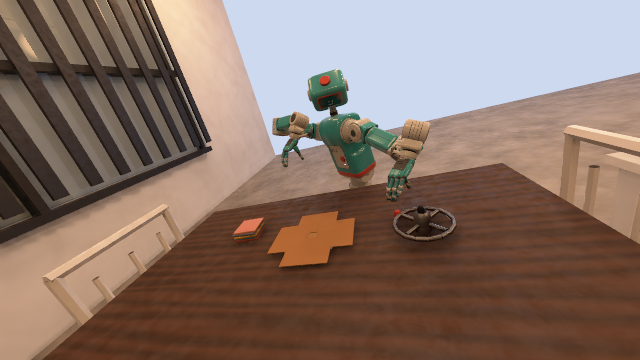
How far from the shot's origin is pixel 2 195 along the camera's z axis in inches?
60.56

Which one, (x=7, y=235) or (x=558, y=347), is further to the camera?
(x=7, y=235)

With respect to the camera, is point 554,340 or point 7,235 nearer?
point 554,340

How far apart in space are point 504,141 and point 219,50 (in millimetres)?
4977

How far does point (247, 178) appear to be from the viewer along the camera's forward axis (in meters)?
4.621

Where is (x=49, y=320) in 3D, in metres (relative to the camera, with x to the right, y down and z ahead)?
(-2.031, 1.055, 1.748)

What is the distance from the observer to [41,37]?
1871 mm

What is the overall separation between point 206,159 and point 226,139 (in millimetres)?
709

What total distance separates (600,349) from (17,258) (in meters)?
2.881

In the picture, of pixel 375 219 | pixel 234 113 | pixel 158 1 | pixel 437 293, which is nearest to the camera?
pixel 437 293

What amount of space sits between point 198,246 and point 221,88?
416.6cm

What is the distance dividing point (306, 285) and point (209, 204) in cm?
337.3

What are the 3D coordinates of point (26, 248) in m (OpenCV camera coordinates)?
(-2.147, 0.501, 1.703)

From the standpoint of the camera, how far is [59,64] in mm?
1951

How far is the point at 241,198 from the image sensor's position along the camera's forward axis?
3.674 metres

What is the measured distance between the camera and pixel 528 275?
17.40 inches

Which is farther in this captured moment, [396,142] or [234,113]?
[234,113]

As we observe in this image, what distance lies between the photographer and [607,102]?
330.3cm

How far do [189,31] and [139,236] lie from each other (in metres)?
3.285

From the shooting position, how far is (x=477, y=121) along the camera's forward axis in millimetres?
4152

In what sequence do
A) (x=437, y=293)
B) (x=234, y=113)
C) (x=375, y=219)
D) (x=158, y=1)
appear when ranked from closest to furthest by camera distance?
(x=437, y=293) < (x=375, y=219) < (x=158, y=1) < (x=234, y=113)

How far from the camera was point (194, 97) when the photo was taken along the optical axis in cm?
361.7

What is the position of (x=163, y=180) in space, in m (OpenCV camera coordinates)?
(-1.920, 0.006, 2.856)
